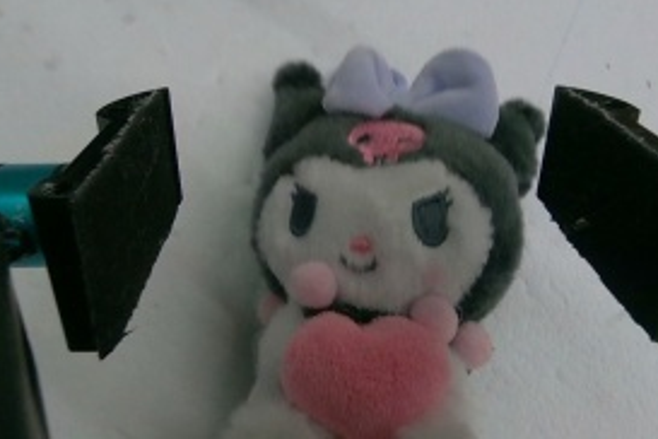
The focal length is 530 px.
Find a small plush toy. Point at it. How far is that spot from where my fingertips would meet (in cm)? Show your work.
Where the fingertips would meet: pixel (358, 179), depth ≈ 11.2 cm
Small plush toy: pixel (401, 165), depth ≈ 11.7 cm
Ahead = object depth − fingertip depth = 11.7 − 11.2 = 0.5 cm
Right of the fingertips ≈ 1.0 cm
Down from the fingertips ≈ -0.3 cm
Total distance = √(ahead² + right² + down²) = √(0.5² + 1.0² + (-0.3)²) = 1.2 cm
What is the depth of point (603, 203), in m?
0.092
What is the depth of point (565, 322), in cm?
16.1
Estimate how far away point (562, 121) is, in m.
0.104
